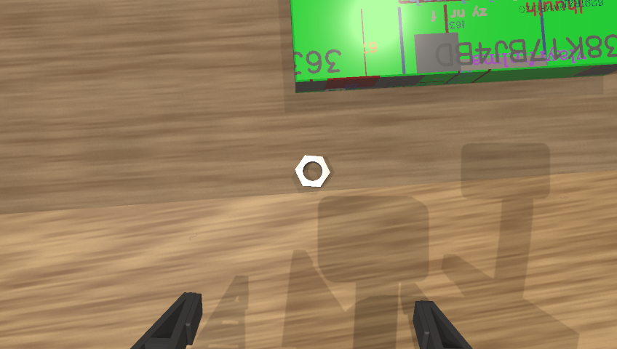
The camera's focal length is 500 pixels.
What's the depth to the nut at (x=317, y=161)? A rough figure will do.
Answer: about 26 cm
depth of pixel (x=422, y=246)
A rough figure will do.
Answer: about 27 cm
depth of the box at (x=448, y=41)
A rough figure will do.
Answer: about 25 cm
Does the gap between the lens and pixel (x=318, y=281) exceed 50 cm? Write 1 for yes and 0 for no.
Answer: 0
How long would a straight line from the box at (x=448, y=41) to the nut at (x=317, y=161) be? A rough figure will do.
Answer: about 9 cm
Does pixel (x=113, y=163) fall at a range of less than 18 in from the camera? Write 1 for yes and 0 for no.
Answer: 1
